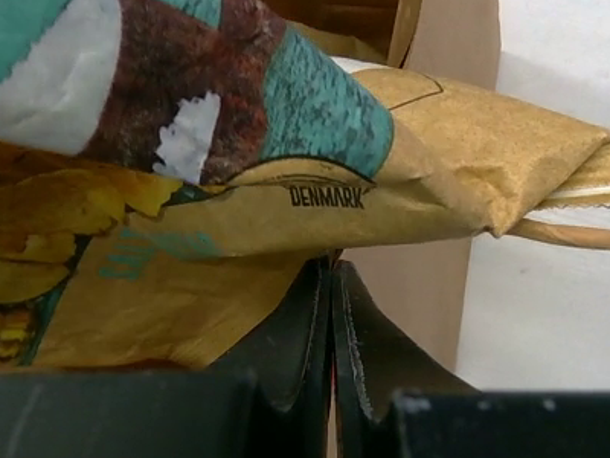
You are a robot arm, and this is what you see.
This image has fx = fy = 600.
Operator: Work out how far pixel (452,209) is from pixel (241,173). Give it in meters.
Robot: 0.04 meters.
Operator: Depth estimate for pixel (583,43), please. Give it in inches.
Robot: 16 inches.
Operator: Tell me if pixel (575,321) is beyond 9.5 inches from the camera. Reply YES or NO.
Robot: YES.
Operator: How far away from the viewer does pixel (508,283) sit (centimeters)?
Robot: 41 centimeters.
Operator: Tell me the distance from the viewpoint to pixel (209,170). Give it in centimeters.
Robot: 8 centimeters.
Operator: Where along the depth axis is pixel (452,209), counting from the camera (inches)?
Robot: 4 inches.
